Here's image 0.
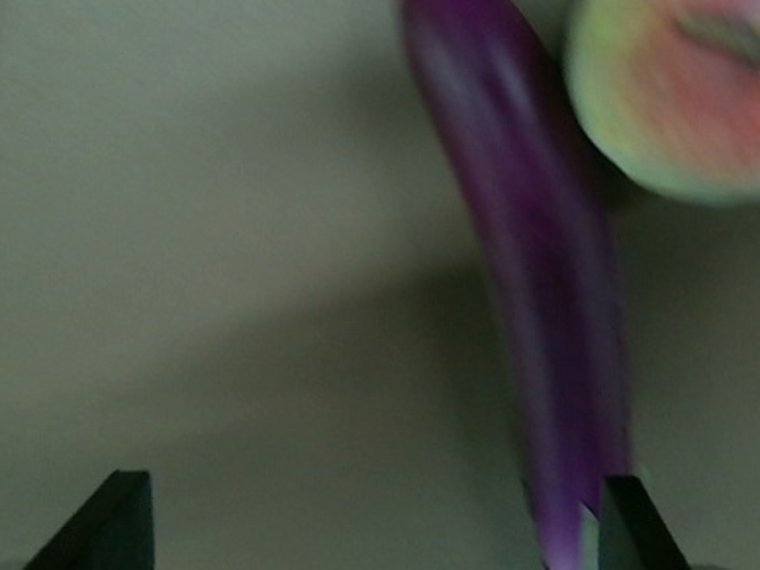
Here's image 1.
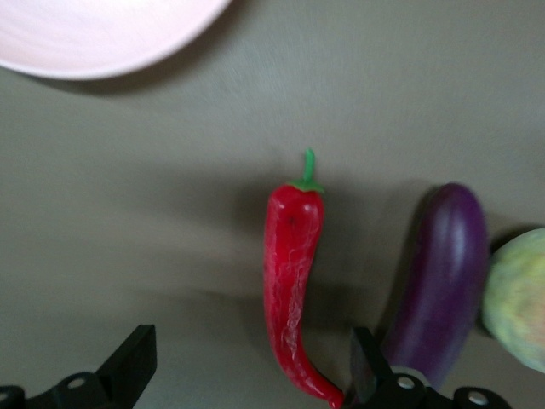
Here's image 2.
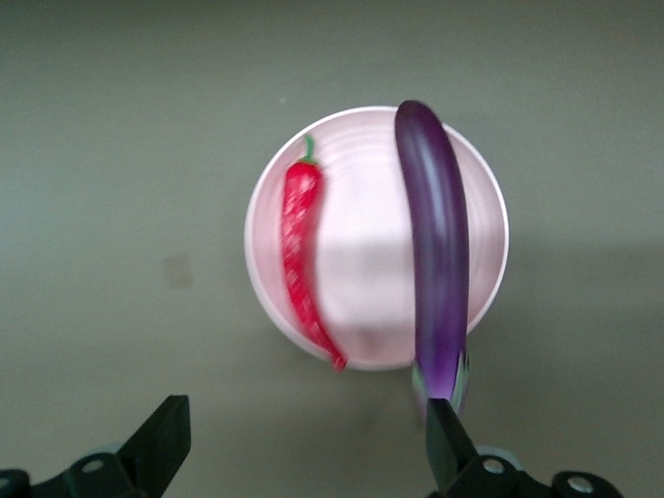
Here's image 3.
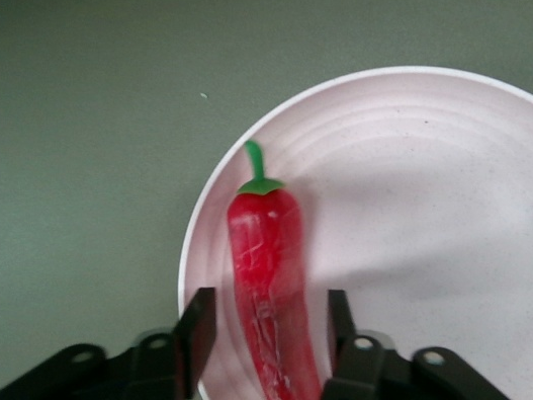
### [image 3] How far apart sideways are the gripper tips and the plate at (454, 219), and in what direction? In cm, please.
Something like 8.1 centimeters to the right.

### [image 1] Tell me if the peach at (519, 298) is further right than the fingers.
Yes.

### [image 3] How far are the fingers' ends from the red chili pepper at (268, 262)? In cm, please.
Distance is 2.1 centimeters.

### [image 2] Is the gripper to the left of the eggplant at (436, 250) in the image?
Yes.

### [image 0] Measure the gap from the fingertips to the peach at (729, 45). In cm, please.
My estimate: 13.5 centimeters.

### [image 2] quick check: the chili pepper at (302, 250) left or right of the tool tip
Left, judging by the image.

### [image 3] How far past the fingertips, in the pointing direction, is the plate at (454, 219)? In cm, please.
That'd be 1.3 centimeters.

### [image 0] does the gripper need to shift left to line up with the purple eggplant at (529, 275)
No.

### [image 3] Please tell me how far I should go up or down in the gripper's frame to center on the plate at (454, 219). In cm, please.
Moving 3.5 centimeters up aligns it.

